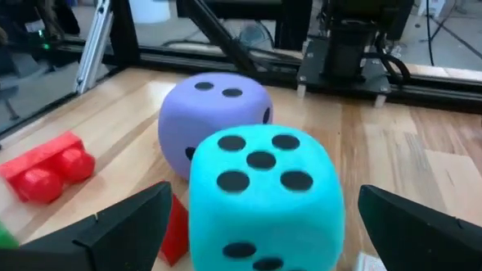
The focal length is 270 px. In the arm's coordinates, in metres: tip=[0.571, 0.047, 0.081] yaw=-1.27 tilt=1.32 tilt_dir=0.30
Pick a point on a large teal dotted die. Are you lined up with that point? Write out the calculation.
Large teal dotted die: pixel (261, 204)
Going straight down, the gripper lands at: (262, 236)
Offset right in the picture ≈ -0.001 m
Offset up in the picture ≈ 0.009 m
Picture right, in the arm's axes = (cos(yaw), sin(yaw)) = (cos(-1.27), sin(-1.27)) = (0.296, -0.955)
Picture up, in the arm's axes = (-sin(yaw), cos(yaw)) = (0.955, 0.296)
Move = offset right × picture right + offset up × picture up = -0.001 × (0.296, -0.955) + 0.009 × (0.955, 0.296) = (0.008, 0.004) m
Target = tip + move = (0.571, 0.047) + (0.008, 0.004) = (0.579, 0.051) m
Distance to move = √(0.008² + 0.004²) = 0.009 m
Lined up (within 0.02 m)? 0.009 < 0.02, so yes
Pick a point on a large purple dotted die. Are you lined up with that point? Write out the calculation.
Large purple dotted die: pixel (213, 115)
Going straight down, the gripper lands at: (262, 236)
Offset right in the picture ≈ -0.032 m
Offset up in the picture ≈ 0.101 m
Picture right, in the arm's axes = (cos(yaw), sin(yaw)) = (cos(-1.27), sin(-1.27)) = (0.296, -0.955)
Picture up, in the arm's axes = (-sin(yaw), cos(yaw)) = (0.955, 0.296)
Move = offset right × picture right + offset up × picture up = -0.032 × (0.296, -0.955) + 0.101 × (0.955, 0.296) = (0.087, 0.060) m
Target = tip + move = (0.571, 0.047) + (0.087, 0.060) = (0.658, 0.107) m
Distance to move = √(0.087² + 0.060²) = 0.106 m
Lined up (within 0.02 m)? 0.106 ≥ 0.02, so no
